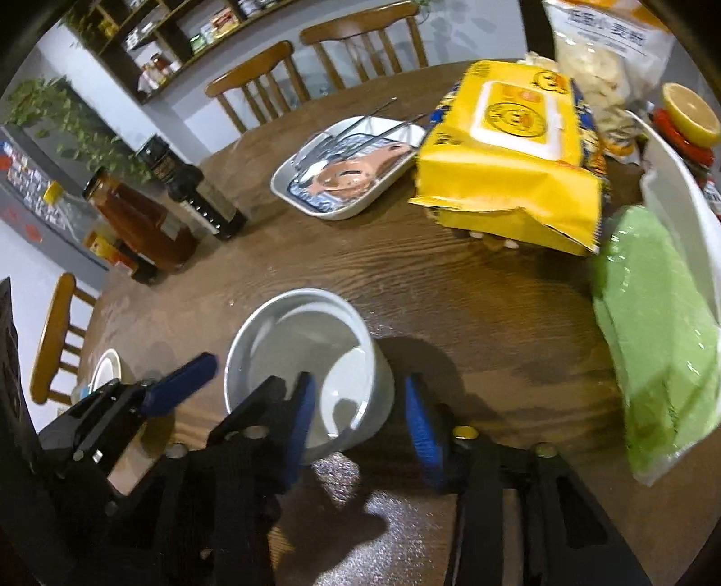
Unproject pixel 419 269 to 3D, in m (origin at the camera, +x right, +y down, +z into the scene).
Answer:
(0.044, -0.028, 0.194)

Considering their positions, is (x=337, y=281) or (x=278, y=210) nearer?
(x=337, y=281)

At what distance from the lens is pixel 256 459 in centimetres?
6.8

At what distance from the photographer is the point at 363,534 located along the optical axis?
130 mm

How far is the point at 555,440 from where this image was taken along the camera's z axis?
4.55 inches

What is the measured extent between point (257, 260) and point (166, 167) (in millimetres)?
145

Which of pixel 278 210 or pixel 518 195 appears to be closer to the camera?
pixel 518 195

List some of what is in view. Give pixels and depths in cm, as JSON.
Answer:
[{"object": "bowl", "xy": [298, 334], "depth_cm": 15.7}]

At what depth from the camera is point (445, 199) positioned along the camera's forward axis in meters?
0.130

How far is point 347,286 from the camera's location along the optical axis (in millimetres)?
210

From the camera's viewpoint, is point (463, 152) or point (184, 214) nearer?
point (463, 152)

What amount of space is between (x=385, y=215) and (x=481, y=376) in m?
0.151

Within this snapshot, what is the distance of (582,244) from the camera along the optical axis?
93 millimetres

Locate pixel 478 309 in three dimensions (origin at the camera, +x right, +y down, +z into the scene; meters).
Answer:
(0.077, 0.001, 0.166)

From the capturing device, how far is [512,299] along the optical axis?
0.160m

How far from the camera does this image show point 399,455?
0.147m

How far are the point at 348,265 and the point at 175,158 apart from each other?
0.702 feet

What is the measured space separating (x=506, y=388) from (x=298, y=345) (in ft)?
0.413
